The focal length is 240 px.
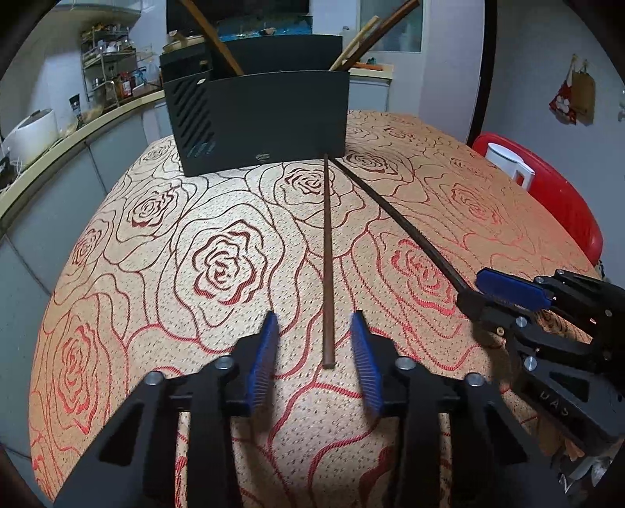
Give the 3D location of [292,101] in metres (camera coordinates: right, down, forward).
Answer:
(-0.021, -0.173, 0.223)

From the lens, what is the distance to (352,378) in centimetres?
11.0

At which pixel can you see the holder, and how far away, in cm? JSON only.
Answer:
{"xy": [266, 121], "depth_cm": 23.6}

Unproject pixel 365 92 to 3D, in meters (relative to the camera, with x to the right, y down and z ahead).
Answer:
(0.251, -0.793, 0.922)

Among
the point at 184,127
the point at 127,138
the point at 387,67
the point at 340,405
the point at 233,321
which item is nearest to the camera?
the point at 340,405

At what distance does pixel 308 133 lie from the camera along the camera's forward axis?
0.258 meters

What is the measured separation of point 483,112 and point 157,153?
2.509 metres

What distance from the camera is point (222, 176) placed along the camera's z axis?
10.13 inches

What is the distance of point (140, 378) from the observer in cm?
10.1

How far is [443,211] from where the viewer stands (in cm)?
21.1

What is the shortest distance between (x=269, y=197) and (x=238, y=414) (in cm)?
19.2

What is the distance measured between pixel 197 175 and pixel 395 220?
238 mm

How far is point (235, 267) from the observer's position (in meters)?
0.160

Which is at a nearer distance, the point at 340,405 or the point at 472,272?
the point at 340,405

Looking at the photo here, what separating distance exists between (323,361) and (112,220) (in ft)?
0.907

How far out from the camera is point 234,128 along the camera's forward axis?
23.4 cm

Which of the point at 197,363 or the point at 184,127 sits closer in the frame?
the point at 197,363

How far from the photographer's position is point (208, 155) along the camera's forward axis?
25.1 centimetres
